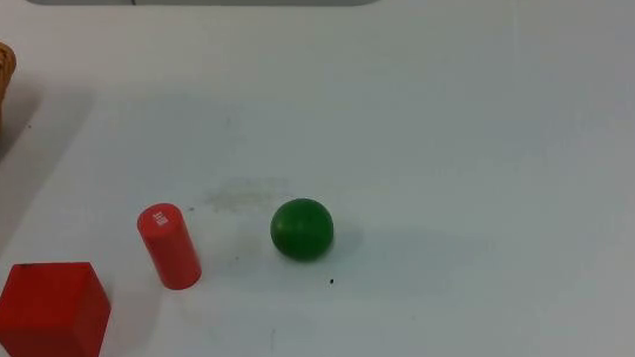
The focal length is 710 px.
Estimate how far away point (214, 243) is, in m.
0.525
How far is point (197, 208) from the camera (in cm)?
54.8
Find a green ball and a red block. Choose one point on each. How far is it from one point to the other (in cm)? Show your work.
Green ball: at (301, 223), depth: about 48.6 cm
Red block: at (51, 315), depth: about 42.5 cm
Gap across the image: about 15.4 cm
Depth gap = 48.6 - 42.5 = 6.1 cm
Straight-line distance = sqrt(gap across the image^2 + depth gap^2) = sqrt(15.4^2 + 6.1^2) = 16.6 cm
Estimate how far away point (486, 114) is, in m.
0.608
